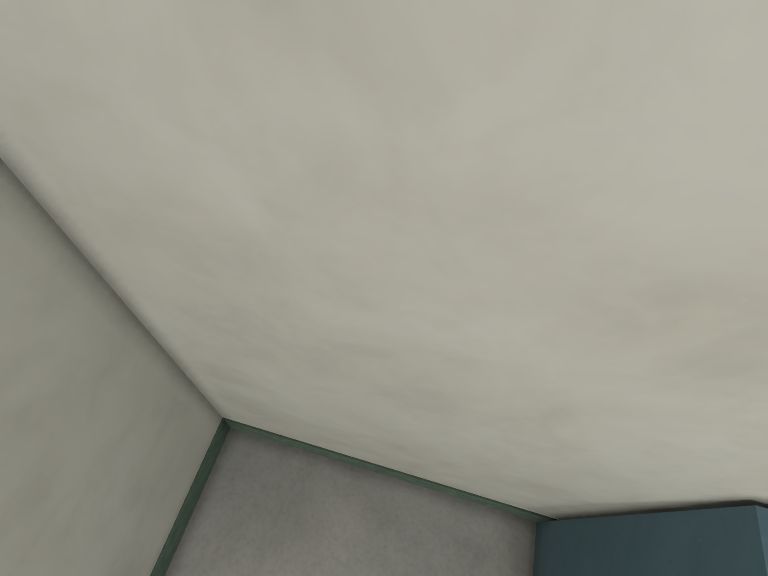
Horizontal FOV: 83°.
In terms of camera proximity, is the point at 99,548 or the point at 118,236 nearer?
the point at 118,236

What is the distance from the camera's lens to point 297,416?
114.0cm

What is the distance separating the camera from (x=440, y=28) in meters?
0.235

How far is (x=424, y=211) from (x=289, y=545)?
140.2 cm

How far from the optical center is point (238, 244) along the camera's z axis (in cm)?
48.2

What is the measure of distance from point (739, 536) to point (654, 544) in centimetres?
22.6

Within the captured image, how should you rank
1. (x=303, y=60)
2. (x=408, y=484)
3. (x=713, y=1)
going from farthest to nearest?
(x=408, y=484)
(x=303, y=60)
(x=713, y=1)

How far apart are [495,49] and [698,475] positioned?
2.613 feet

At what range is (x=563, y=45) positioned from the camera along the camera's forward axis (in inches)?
8.92

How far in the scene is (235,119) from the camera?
32.9cm

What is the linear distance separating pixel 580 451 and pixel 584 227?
1.943 ft

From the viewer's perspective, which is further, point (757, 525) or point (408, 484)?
point (408, 484)

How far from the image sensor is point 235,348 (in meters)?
0.796

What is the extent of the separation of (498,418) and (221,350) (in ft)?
1.715

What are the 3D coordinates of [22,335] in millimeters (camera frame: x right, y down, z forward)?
(-461, 61, 555)

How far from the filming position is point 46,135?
40.7cm

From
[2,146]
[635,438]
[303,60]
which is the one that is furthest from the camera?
[635,438]

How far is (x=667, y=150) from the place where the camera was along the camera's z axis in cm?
26.0

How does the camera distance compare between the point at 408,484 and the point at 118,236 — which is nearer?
the point at 118,236

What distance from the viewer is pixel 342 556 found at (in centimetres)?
139.3

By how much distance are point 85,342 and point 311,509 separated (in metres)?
1.036

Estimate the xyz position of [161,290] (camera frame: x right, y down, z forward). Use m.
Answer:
(-0.335, 0.004, 0.654)

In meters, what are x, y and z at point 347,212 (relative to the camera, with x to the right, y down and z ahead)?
(-0.032, -0.067, 0.386)
